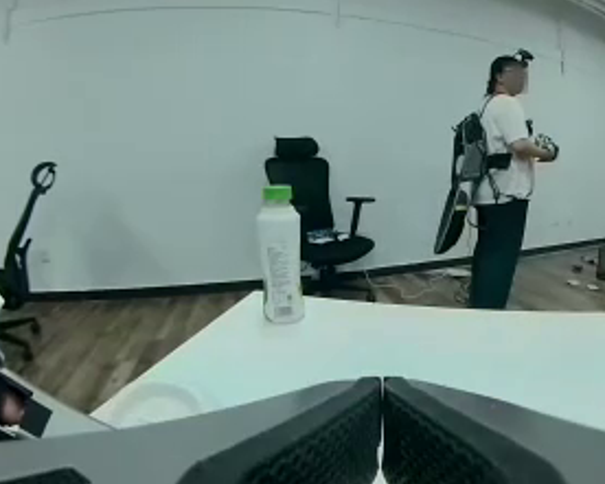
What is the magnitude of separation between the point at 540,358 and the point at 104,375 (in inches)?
79.13

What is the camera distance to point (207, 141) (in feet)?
7.745

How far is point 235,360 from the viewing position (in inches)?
16.94

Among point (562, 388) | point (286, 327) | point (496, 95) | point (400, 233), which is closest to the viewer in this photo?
point (562, 388)

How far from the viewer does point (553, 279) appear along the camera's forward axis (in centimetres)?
231.8

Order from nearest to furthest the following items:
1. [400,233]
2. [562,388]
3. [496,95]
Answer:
[562,388], [496,95], [400,233]

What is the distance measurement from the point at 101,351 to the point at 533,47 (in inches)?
171.31

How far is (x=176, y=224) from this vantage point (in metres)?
2.491

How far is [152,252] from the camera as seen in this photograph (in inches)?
99.40

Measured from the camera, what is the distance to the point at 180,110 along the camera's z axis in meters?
2.285

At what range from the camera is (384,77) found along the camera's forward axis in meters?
2.380

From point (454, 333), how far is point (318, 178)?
6.764 ft

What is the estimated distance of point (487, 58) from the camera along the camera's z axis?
2.415 metres

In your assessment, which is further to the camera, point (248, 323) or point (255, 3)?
point (255, 3)

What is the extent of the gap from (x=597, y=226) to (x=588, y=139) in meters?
1.124

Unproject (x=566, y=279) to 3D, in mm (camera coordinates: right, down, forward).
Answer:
(2258, 377, 2292)

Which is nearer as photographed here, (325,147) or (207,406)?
(207,406)

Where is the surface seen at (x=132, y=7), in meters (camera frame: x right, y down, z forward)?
(-1.314, -1.623, 2.045)

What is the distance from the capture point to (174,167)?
2.382 m

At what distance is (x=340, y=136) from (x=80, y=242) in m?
2.142

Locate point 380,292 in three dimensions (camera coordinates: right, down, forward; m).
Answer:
(0.579, 0.391, 2.463)

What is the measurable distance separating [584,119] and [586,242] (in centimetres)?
150.6
